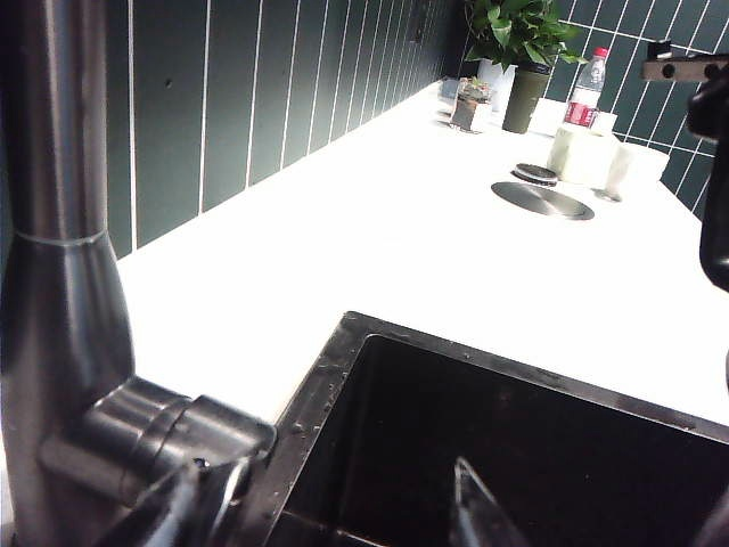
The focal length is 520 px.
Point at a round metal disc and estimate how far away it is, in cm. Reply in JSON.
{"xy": [540, 199], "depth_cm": 83.8}
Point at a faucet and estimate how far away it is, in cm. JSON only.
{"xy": [103, 443], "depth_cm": 16.1}
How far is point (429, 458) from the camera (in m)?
0.42
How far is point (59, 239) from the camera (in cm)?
14.5
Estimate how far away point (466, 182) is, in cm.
85.0
